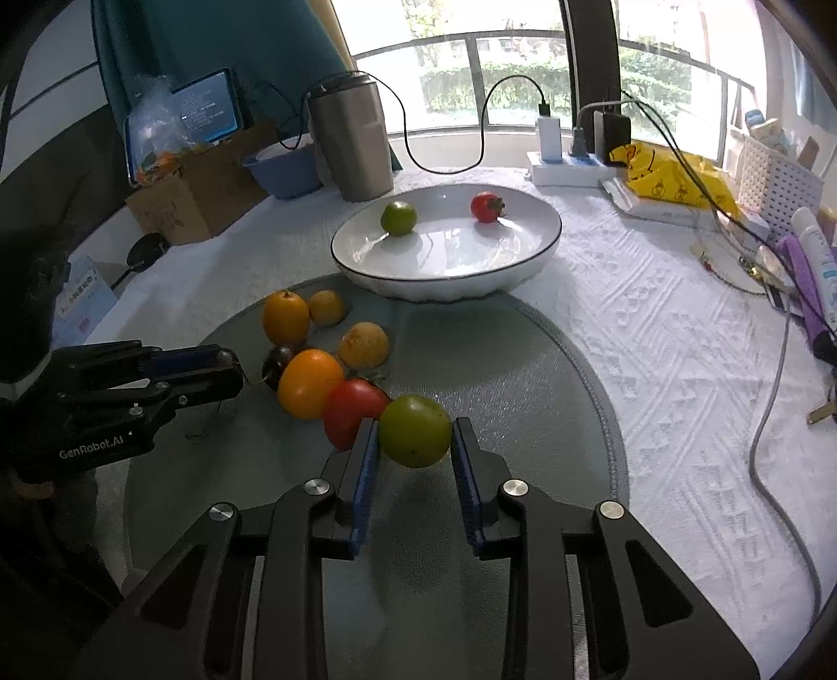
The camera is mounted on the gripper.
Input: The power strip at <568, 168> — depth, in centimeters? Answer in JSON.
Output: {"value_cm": 30.5}
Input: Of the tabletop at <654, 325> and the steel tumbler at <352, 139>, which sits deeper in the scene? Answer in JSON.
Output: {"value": "steel tumbler"}
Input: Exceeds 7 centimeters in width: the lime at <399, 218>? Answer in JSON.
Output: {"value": false}
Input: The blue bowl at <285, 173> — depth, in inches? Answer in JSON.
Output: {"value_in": 15.7}
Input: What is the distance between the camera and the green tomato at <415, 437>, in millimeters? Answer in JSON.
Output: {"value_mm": 111}
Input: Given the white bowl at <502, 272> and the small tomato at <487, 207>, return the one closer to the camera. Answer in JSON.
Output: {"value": "white bowl"}
